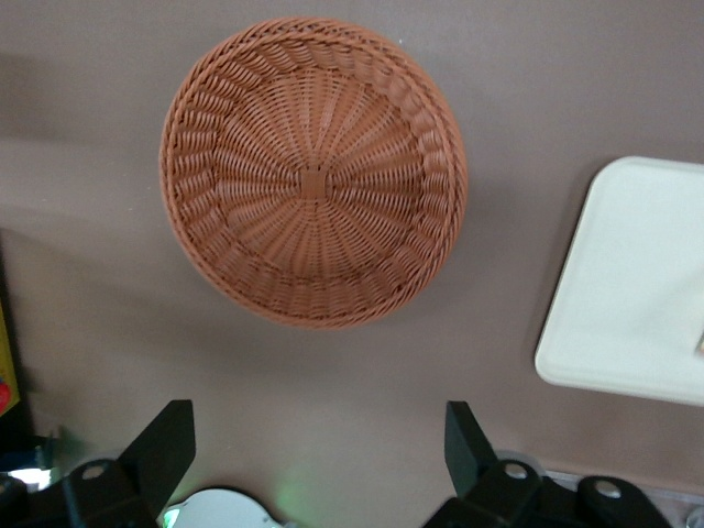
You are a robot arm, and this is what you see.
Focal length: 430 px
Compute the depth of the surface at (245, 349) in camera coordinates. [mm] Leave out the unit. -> 542
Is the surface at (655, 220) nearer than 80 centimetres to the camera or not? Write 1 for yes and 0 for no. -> 1
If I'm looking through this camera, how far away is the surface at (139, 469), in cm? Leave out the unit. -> 11.2
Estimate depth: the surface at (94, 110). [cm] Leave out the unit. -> 44.6
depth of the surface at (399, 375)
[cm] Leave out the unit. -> 53.6
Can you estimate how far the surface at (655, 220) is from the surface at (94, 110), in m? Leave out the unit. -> 0.593
